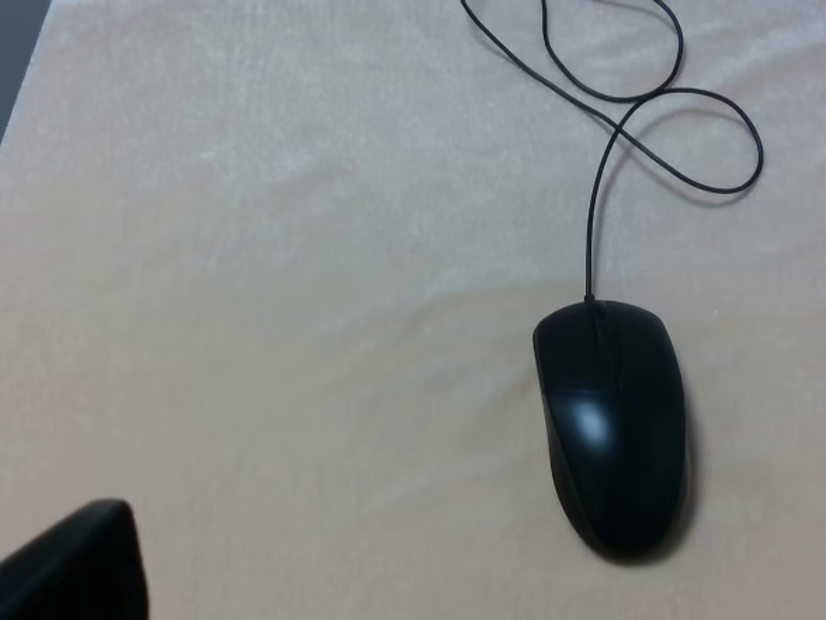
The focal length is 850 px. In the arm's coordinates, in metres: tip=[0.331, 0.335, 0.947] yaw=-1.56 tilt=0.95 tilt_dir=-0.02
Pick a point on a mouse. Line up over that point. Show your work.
Mouse: pixel (607, 362)
Spot straight below the gripper: below the picture
Offset right in the picture ≈ 0.065 m
Offset up in the picture ≈ 0.134 m
Picture right, in the arm's axes = (cos(yaw), sin(yaw)) = (cos(-1.56), sin(-1.56)) = (0.011, -1.000)
Picture up, in the arm's axes = (-sin(yaw), cos(yaw)) = (1.000, 0.011)
Move = offset right · picture right + offset up · picture up = 0.065 · (0.011, -1.000) + 0.134 · (1.000, 0.011) = (0.135, -0.064) m
Goal = tip + move = (0.331, 0.335) + (0.135, -0.064) = (0.466, 0.271) m
Distance to move = √(0.135² + (-0.064)²) = 0.149 m
Lined up already (within 0.02 m)? 0.149 ≥ 0.02, so no
